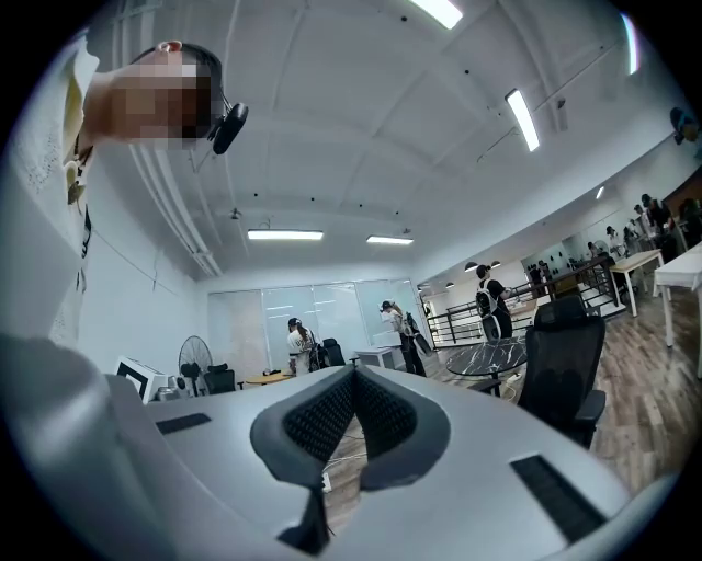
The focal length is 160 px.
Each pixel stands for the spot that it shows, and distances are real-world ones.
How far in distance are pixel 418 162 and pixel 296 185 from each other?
8.991 feet

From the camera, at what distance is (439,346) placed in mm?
5110

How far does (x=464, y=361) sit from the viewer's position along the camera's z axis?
1.302 m

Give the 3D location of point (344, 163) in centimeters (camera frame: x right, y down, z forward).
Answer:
(-11.9, -245.5, 292.9)

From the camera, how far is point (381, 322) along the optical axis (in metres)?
4.674

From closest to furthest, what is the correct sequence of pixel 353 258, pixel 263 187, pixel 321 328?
1. pixel 263 187
2. pixel 321 328
3. pixel 353 258

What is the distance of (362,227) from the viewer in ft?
15.366

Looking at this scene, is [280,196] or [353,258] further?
[353,258]

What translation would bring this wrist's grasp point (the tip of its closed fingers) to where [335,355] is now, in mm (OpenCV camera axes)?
(-349, 1565, 3455)

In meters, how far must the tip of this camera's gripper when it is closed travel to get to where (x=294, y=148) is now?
3.542

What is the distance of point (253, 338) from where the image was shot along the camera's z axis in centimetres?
320.1

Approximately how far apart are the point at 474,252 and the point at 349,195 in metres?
3.740

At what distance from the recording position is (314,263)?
4.486m

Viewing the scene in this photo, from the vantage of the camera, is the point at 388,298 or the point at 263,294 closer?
the point at 263,294

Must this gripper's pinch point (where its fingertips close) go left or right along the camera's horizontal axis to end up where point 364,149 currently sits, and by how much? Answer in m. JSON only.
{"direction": "right", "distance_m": 0.275}

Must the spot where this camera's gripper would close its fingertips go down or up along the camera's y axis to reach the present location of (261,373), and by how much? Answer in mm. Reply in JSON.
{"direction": "down", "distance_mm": 1818}

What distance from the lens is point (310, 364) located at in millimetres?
2258

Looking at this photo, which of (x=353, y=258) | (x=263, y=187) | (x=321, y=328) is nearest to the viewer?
(x=263, y=187)

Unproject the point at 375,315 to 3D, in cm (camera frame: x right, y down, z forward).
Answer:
(71.8, 89.4, 470.0)

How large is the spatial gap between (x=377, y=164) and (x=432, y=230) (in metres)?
3.028

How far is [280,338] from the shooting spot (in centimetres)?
345.1

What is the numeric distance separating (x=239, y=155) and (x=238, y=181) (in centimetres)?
60.7

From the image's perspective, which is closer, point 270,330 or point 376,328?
point 270,330

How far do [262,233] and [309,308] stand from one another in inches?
80.87

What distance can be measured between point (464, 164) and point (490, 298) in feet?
10.698

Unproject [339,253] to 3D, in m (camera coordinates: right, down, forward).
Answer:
(-0.343, -0.925, 4.932)

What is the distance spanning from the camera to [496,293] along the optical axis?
2.182 meters
